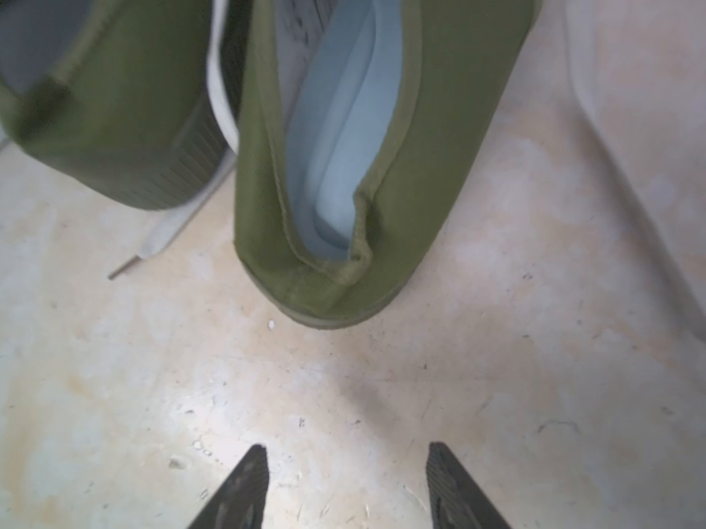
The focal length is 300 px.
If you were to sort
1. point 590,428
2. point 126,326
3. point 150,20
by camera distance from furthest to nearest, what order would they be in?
1. point 126,326
2. point 590,428
3. point 150,20

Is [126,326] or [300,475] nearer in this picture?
[300,475]

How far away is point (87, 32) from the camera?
0.097 m

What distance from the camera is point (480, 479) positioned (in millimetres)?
123

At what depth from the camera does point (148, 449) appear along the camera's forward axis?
139mm

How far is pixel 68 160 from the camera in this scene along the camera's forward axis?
0.108m

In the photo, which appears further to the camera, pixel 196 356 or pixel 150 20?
pixel 196 356

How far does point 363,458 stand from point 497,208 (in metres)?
0.122

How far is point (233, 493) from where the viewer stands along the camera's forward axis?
69 mm

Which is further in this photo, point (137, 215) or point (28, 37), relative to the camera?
point (137, 215)

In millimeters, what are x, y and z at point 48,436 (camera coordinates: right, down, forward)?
(-155, 81, 145)

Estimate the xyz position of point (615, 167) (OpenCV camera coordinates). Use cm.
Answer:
(11.9, -4.1, 13.8)

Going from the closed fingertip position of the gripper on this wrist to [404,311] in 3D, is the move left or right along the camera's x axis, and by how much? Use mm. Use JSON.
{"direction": "right", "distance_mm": 24}

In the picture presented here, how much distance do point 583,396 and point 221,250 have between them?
0.177 metres

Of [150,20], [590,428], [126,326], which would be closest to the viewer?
[150,20]

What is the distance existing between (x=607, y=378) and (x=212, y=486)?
7.14 inches

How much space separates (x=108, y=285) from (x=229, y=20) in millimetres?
133

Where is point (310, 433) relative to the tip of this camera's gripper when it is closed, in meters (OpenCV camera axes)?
(-0.019, 0.017, 0.040)

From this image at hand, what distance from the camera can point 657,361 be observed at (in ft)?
0.407

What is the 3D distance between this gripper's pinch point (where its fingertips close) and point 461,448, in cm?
6.1

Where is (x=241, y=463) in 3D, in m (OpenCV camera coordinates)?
(-0.031, 0.051, 0.078)

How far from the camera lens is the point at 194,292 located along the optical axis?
0.490 ft

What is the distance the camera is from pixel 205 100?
0.119m

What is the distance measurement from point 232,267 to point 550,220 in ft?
0.501

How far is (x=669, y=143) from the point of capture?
5.42 inches

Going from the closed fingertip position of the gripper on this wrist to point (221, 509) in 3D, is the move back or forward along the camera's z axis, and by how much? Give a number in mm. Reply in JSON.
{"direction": "back", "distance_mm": 29}

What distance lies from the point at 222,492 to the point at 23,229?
19.2cm
